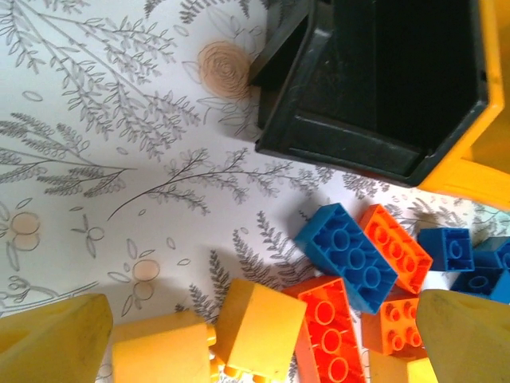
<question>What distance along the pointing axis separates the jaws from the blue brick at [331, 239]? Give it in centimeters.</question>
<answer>The fingertips would come level with the blue brick at [331, 239] after a forward move of 8.3 centimeters.</answer>
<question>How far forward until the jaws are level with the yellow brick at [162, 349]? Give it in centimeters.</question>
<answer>For the fingertips to be even with the yellow brick at [162, 349], the arm must advance 1.7 centimeters.</answer>
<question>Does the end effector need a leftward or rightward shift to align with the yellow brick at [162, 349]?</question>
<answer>To reach the yellow brick at [162, 349], the hand has to go left.</answer>
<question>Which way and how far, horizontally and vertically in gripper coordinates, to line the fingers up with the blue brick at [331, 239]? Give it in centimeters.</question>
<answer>In the gripper's own frame, pointing the fingers straight at the blue brick at [331, 239] calls for a shift of 4.2 centimeters to the right and 3.3 centimeters down.</answer>
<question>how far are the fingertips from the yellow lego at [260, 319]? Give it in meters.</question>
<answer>The straight-line distance between the gripper tips and the yellow lego at [260, 319] is 0.059 meters.</answer>
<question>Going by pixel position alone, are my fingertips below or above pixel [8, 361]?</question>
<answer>The fingertips appear above pixel [8, 361] in the frame.</answer>
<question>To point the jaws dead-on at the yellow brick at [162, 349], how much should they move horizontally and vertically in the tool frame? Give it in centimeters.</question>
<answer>The sideways and vertical offset from the gripper's axis to the yellow brick at [162, 349] is 4.1 centimeters to the left and 4.2 centimeters down.</answer>
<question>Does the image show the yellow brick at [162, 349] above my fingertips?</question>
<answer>No.</answer>
